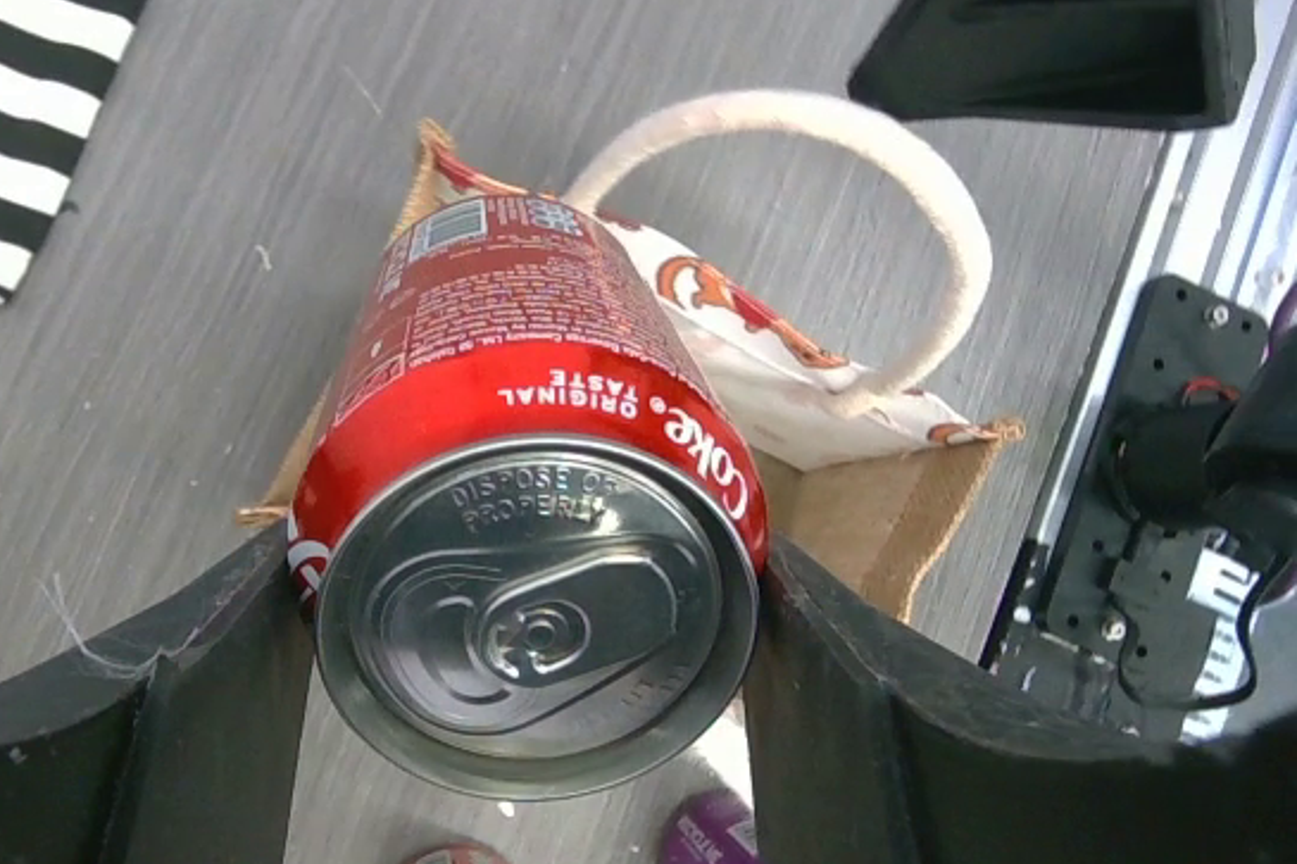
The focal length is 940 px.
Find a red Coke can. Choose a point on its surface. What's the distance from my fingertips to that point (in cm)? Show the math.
Where the fingertips would meet: at (521, 544), depth ≈ 14.9 cm
Red Coke can: at (536, 553), depth ≈ 10.9 cm
Ahead = object depth - fingertip depth = 10.9 - 14.9 = -4.0 cm
Right of the fingertips ≈ 0.2 cm
Down from the fingertips ≈ -0.3 cm
Distance = sqrt(ahead^2 + right^2 + down^2) = sqrt((-4.0)^2 + 0.2^2 + (-0.3)^2) = 4.0 cm
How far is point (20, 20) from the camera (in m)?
0.412
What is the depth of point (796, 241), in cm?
46.1
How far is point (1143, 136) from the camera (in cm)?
49.3
